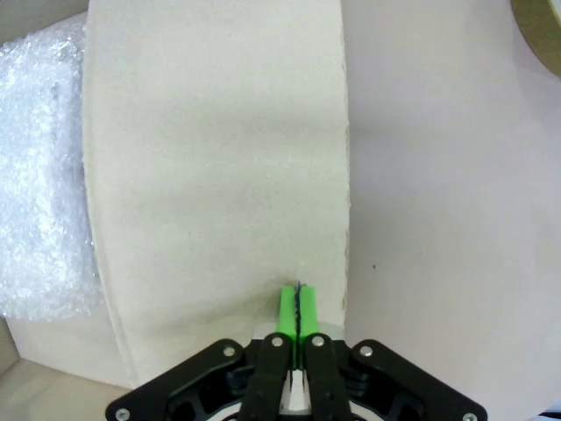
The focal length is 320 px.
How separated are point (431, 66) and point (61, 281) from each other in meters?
0.346

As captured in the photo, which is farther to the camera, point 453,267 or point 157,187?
point 453,267

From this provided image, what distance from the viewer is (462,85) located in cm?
18.5

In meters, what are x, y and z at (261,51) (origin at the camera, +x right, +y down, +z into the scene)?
(-0.009, -0.079, 0.133)

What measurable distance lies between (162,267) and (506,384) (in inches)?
13.86

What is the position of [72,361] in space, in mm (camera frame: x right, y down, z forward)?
(-215, 147, 248)

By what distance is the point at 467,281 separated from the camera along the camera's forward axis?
0.709 ft

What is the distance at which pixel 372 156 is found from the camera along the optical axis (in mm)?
200

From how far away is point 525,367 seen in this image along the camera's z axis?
23.5cm

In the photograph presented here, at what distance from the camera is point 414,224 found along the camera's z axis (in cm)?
20.8

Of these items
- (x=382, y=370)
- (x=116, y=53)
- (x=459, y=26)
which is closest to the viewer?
(x=382, y=370)

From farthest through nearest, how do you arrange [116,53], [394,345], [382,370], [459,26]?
[394,345] → [459,26] → [116,53] → [382,370]

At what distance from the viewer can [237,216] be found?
0.489 ft

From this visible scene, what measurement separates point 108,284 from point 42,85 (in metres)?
0.187

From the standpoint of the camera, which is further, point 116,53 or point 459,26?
point 459,26

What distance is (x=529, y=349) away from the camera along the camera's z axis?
230mm

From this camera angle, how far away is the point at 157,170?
143 millimetres

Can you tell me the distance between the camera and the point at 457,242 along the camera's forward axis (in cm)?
21.0

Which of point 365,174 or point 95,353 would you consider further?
point 95,353

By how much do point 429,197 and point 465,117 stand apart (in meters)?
0.066

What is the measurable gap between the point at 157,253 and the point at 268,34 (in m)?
0.121

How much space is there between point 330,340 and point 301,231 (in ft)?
0.200

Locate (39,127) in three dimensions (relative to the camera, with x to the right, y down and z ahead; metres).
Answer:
(-0.203, -0.077, 0.199)
